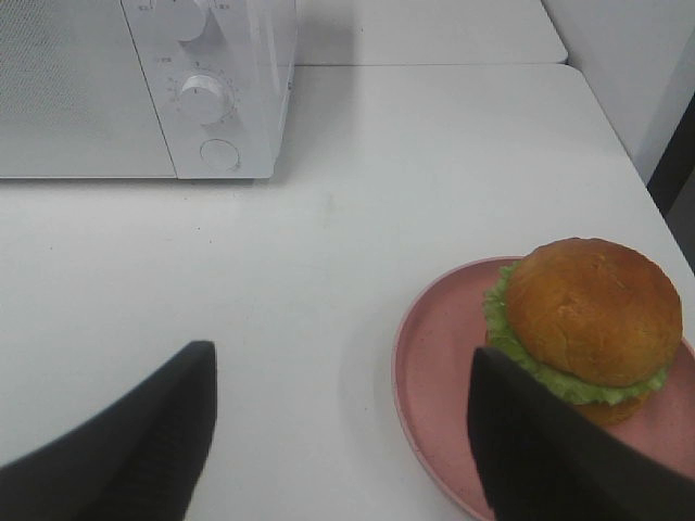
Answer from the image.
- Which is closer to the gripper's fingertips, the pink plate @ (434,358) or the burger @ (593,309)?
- The burger
